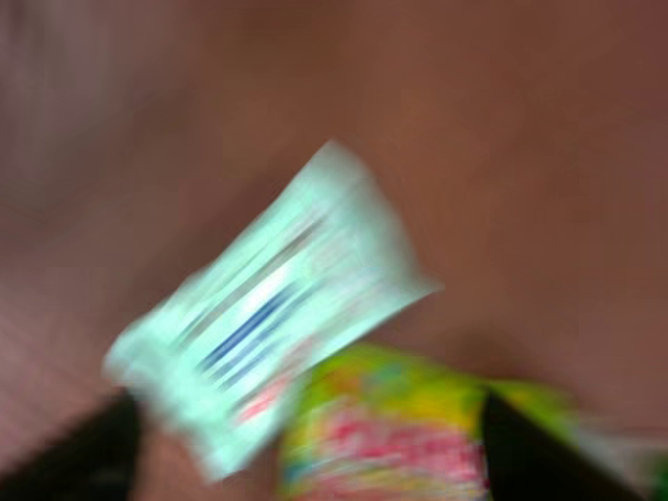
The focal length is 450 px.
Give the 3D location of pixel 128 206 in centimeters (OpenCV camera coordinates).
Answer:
(-10.1, -2.2, 21.8)

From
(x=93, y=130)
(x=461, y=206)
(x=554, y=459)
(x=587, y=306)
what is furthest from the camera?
(x=587, y=306)

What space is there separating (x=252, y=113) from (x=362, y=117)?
0.062 meters

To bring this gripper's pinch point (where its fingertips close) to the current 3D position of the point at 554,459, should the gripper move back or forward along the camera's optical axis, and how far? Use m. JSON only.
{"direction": "back", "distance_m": 0.024}

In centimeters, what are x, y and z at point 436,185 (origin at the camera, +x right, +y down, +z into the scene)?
(6.0, -3.8, 26.9)

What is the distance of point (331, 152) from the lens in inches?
9.86

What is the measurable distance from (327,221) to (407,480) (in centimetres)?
13.4

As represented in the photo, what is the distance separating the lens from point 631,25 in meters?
0.318

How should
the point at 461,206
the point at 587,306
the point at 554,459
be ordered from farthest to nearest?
the point at 587,306 → the point at 461,206 → the point at 554,459

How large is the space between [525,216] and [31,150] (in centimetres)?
27.5

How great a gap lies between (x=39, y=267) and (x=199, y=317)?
0.082 metres

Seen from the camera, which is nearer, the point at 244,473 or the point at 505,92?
the point at 244,473

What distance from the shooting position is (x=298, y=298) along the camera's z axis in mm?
217

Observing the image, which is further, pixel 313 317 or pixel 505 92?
pixel 505 92

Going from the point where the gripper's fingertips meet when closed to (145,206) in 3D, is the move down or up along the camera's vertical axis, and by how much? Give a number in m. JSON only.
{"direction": "up", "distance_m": 0.056}

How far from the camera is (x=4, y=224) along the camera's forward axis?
0.660 ft

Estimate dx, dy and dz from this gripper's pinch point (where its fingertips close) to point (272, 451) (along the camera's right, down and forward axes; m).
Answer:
(-0.027, 0.071, 0.138)

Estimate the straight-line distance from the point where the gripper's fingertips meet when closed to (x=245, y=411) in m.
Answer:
0.127

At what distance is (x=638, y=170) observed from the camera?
1.030 ft

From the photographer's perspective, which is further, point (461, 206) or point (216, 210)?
point (461, 206)

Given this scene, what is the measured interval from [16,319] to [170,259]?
0.244 ft

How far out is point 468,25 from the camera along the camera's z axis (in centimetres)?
28.0

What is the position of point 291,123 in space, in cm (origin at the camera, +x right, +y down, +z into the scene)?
(-2.3, -6.9, 24.5)

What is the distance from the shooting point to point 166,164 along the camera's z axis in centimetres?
22.4

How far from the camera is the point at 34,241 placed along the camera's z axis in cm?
20.4

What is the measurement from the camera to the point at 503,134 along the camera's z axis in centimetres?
28.4
